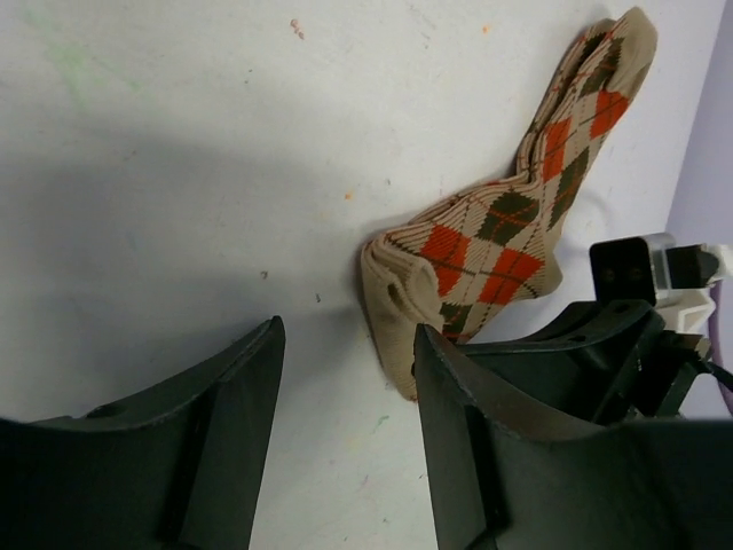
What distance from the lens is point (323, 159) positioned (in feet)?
0.498

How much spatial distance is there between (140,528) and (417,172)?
0.158m

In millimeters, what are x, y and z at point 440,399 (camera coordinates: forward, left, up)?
(99, -17, -27)

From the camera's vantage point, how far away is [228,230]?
132 millimetres

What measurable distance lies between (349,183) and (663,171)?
1.592ft

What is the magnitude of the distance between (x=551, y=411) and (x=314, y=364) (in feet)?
0.349

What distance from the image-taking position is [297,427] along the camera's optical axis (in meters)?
0.171

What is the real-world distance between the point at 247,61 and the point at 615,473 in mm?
129

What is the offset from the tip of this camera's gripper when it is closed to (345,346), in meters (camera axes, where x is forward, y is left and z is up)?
(0.031, 0.002, -0.010)

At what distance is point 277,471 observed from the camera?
16.9 cm

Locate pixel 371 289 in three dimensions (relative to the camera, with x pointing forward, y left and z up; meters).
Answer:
(0.171, -0.003, -0.004)

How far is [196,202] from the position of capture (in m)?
0.123

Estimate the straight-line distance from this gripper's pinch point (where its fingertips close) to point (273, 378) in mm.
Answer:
29

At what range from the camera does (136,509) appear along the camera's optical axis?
0.061 m

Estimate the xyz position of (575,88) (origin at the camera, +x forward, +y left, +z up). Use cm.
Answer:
(25.9, -12.3, 11.0)

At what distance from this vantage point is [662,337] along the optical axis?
21.3cm

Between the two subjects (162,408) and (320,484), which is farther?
(320,484)

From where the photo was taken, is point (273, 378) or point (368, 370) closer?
point (273, 378)

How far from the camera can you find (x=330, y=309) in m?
0.170

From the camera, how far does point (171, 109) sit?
113 millimetres

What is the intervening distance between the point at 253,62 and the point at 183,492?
0.361 ft

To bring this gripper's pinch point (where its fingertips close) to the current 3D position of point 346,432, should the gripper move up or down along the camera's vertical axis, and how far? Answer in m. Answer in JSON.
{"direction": "down", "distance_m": 0.049}

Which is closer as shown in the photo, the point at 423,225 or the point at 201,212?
the point at 201,212

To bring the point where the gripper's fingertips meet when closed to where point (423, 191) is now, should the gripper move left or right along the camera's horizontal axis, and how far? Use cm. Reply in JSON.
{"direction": "right", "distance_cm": 3.1}

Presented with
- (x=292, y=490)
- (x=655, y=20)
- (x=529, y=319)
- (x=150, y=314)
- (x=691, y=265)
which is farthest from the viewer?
(x=655, y=20)

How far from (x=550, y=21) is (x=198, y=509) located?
0.276 meters

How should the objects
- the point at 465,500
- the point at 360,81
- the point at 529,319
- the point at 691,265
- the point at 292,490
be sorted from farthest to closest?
1. the point at 529,319
2. the point at 691,265
3. the point at 292,490
4. the point at 360,81
5. the point at 465,500
